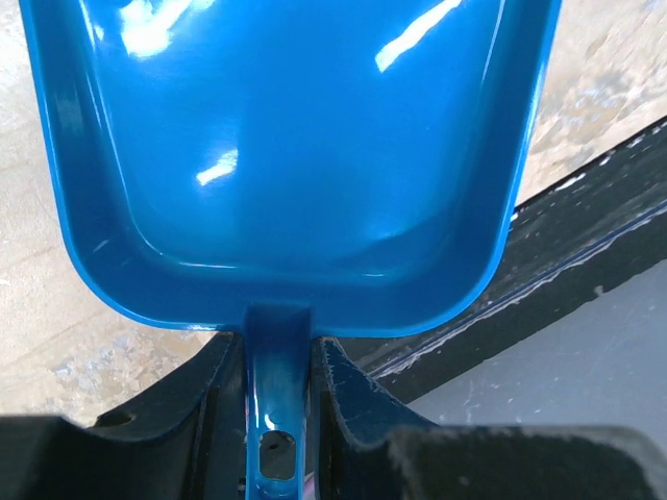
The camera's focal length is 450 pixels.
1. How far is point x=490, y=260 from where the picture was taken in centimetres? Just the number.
12.2
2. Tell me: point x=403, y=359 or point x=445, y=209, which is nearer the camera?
point x=445, y=209
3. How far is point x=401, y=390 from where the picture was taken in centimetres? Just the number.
34.0
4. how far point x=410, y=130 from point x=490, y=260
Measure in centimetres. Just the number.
4.1
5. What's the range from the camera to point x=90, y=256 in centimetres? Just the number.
12.0
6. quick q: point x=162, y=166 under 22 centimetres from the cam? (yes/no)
yes
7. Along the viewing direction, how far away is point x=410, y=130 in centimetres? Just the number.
12.5
